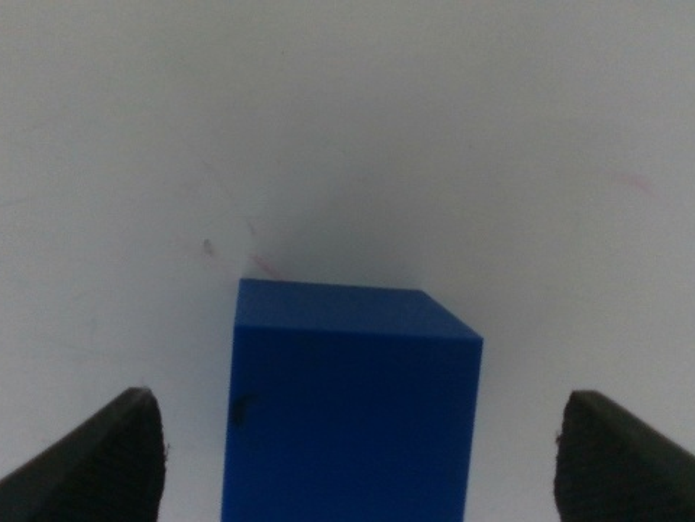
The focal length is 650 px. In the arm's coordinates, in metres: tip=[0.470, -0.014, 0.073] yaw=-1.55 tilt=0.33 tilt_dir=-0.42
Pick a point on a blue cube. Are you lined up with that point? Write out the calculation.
Blue cube: pixel (349, 399)
Where the gripper would land: (349, 427)
Error right in the image ≈ -0.001 m
Error up in the image ≈ 0.005 m
Image right, in the arm's axes = (cos(yaw), sin(yaw)) = (cos(-1.55), sin(-1.55)) = (0.021, -1.000)
Image up, in the arm's axes = (-sin(yaw), cos(yaw)) = (1.000, 0.021)
Move = error right × image right + error up × image up = -0.001 × (0.021, -1.000) + 0.005 × (1.000, 0.021) = (0.005, 0.001) m
Target = tip + move = (0.470, -0.014) + (0.005, 0.001) = (0.475, -0.013) m
Length of the move = √(0.005² + 0.001²) = 0.005 m
Lined up (within 0.02 m)? 0.005 < 0.02, so yes
